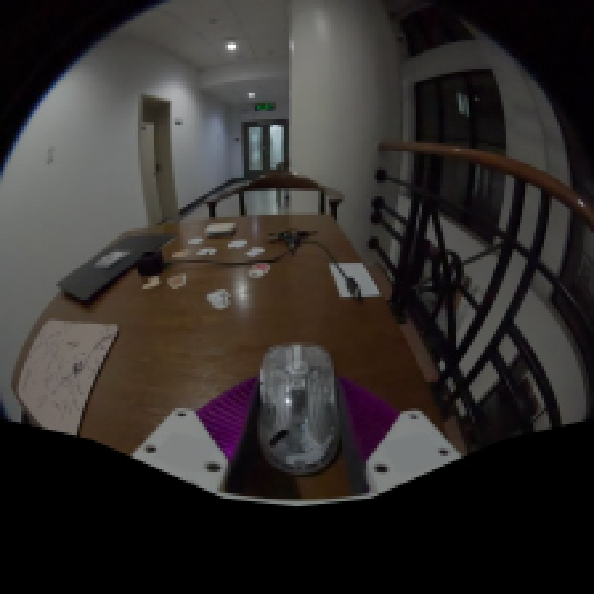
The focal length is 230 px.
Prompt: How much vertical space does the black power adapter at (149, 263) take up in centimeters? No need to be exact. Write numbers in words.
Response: three centimetres

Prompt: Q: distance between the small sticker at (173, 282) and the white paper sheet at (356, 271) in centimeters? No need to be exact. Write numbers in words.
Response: thirty-one centimetres

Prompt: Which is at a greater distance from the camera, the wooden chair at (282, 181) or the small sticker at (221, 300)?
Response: the wooden chair

